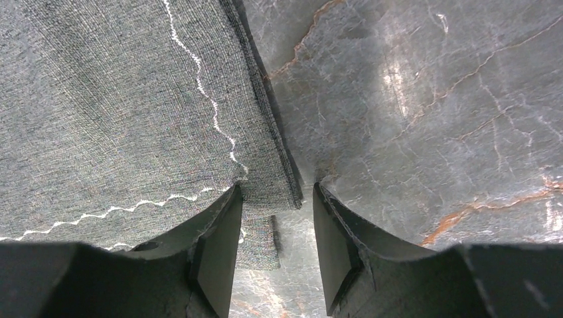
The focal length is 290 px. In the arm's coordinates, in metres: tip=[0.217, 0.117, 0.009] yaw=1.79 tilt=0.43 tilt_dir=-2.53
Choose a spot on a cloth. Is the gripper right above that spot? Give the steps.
Cloth: at (137, 127)
Spot straight below the gripper: (277, 192)
Error right in the picture: about -0.072 m
Error up in the picture: about 0.032 m
Picture right, in the arm's axes = (cos(yaw), sin(yaw)) = (cos(1.79), sin(1.79)) = (-0.217, 0.976)
Picture up, in the arm's axes = (-sin(yaw), cos(yaw)) = (-0.976, -0.217)
Move = error right * picture right + error up * picture up = -0.072 * (-0.217, 0.976) + 0.032 * (-0.976, -0.217) = (-0.016, -0.077) m
Goal = tip + move = (0.217, 0.117) + (-0.016, -0.077) = (0.201, 0.040) m
Length of the move = sqrt((-0.016)^2 + (-0.077)^2) = 0.079 m
Lined up (within 0.02 m)? 0.079 >= 0.02, so no
